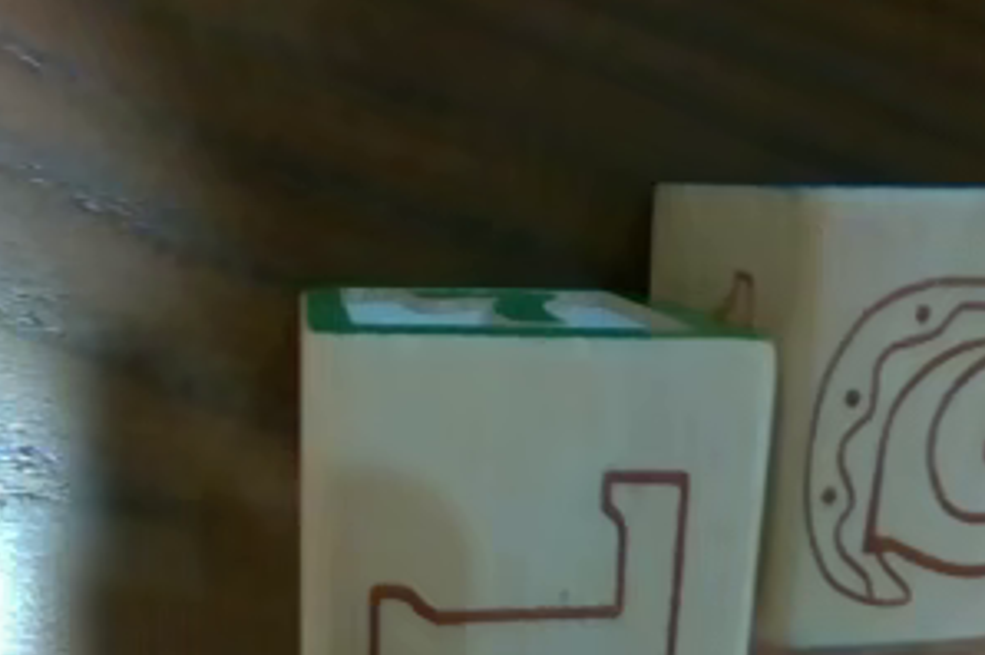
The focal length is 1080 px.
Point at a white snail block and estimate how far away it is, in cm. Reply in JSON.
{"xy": [980, 315], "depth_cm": 6.8}
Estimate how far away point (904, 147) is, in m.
0.10
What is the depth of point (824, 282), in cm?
6.6
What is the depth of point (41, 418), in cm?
9.0
